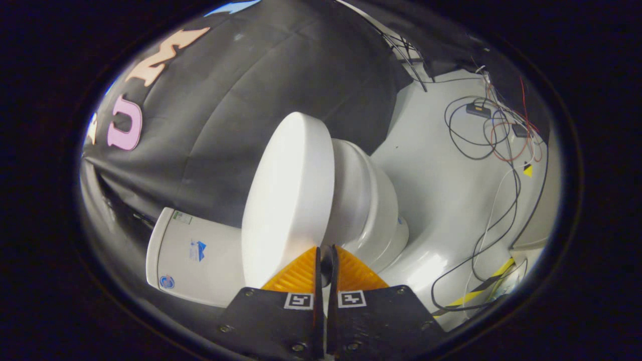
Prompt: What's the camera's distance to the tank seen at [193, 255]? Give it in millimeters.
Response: It's 303 mm away.

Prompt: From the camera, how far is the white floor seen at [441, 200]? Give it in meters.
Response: Approximately 0.421 m.

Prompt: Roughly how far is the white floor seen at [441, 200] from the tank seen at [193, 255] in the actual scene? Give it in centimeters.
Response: Best guess: 75.5 cm.

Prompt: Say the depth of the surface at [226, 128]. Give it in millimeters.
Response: About 499 mm.

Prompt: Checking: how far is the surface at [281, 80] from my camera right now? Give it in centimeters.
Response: Close to 45.1 cm.

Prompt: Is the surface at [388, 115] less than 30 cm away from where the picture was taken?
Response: no

